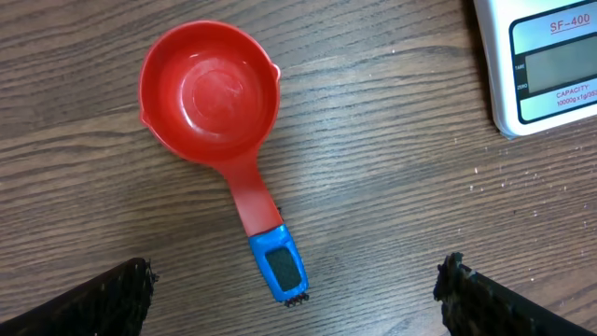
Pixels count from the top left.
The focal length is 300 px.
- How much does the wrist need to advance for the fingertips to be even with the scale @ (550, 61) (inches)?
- 3.9 in
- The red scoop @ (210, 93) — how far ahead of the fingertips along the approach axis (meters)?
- 0.093 m
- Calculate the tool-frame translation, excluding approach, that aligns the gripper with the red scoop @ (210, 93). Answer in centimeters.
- Left: 4.7 cm, up: 3.7 cm
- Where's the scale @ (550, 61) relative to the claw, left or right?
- Right
